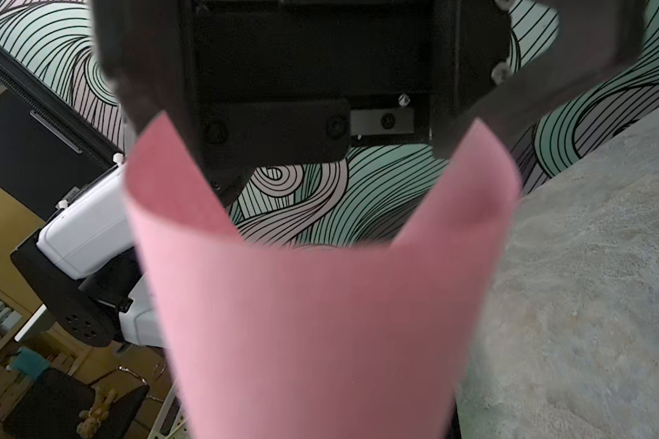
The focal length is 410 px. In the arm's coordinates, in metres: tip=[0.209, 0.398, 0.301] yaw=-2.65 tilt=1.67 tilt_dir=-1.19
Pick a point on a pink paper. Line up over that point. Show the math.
Pink paper: at (298, 388)
Where the gripper would land: below the image
Gap right in the image: about 0.029 m
Gap up in the image: about -0.037 m (as if seen from straight overhead; perspective puts the point's pixel above the landing spot)
Image right, in the arm's axes = (cos(yaw), sin(yaw)) = (cos(-2.65), sin(-2.65)) = (-0.882, -0.472)
Image up, in the arm's axes = (-sin(yaw), cos(yaw)) = (0.472, -0.882)
Move = gap right * image right + gap up * image up = 0.029 * (-0.882, -0.472) + (-0.037) * (0.472, -0.882) = (-0.043, 0.019) m
Target = tip + move = (0.209, 0.398) + (-0.043, 0.019) = (0.166, 0.417) m
Distance to move = sqrt((-0.043)^2 + 0.019^2) = 0.047 m
Already lined up (within 0.02 m)? 0.047 >= 0.02, so no
